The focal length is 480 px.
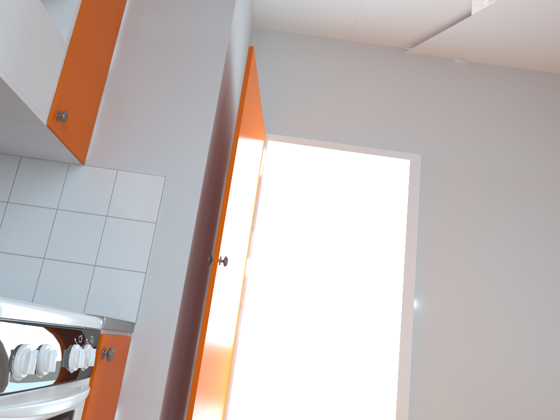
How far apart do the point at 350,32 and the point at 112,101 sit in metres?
1.72

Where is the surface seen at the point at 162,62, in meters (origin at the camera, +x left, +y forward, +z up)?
(0.42, 2.00, 0.59)

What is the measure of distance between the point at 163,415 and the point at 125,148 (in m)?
0.99

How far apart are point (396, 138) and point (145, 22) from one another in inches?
63.8

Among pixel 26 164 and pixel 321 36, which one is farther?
pixel 321 36

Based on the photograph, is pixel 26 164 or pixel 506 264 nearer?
pixel 26 164

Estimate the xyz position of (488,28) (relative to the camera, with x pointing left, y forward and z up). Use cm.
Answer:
(-128, 279, 101)

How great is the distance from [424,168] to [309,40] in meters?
1.09

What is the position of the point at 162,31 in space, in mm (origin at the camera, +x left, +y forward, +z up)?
(435, 2039, 729)

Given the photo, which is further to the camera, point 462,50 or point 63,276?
point 462,50

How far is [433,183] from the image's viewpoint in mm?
2864

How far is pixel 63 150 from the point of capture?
67.9 inches

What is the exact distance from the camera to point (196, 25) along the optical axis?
6.73 ft

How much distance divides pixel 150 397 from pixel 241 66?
185 cm

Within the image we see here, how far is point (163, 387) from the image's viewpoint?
1.65 m

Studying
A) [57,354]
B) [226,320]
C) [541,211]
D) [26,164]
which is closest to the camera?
[57,354]

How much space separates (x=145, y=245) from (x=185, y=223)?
0.16 m

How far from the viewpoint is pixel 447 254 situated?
2.75m

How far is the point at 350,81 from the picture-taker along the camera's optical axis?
304cm

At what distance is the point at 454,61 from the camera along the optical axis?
3.10m

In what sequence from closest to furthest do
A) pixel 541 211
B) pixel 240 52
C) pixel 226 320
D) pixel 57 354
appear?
1. pixel 57 354
2. pixel 226 320
3. pixel 240 52
4. pixel 541 211

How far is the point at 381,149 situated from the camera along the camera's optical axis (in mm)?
2916

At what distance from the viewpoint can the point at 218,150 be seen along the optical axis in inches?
87.1
